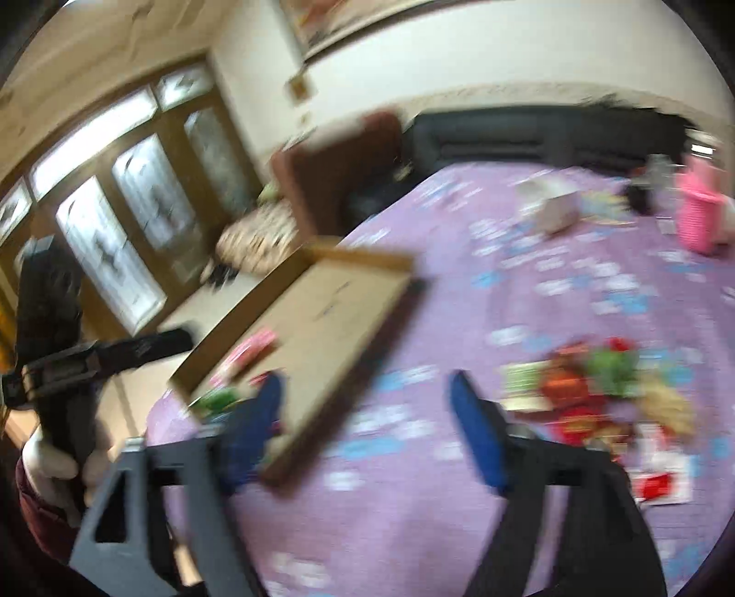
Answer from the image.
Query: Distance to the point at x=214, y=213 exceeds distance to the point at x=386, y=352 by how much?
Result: 2.409 m
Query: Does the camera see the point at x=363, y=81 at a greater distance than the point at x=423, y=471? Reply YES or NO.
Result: YES
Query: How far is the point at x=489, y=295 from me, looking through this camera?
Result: 0.289 m
